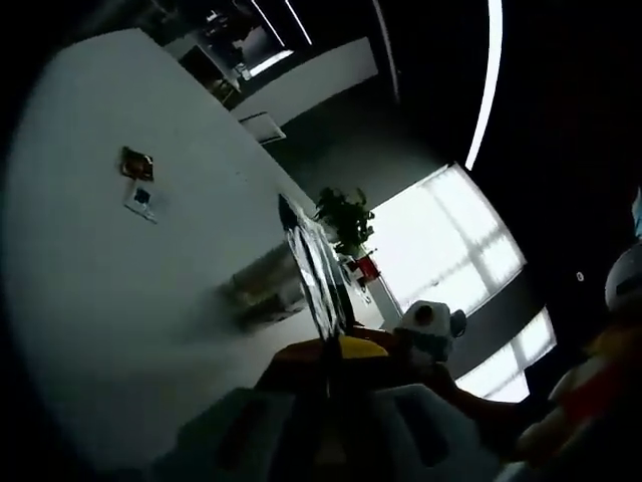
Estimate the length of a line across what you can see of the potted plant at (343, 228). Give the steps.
Actual size ≈ 31.9 cm
Endpoints: (343, 254), (345, 194)
Apparent size = √((345 − 343)² + (254 − 194)²) = 60 px
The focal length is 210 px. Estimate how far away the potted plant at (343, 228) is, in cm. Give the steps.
Distance from the camera = focal length × actual size / apparent size = 210 × 31.9 / 60 = 111.7 cm
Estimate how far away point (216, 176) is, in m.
0.455
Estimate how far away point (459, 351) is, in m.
1.810
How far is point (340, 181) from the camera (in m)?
2.903
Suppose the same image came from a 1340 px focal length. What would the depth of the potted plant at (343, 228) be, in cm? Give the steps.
Distance from the camera = focal length × actual size / apparent size = 1340 × 31.9 / 60 = 712.4 cm
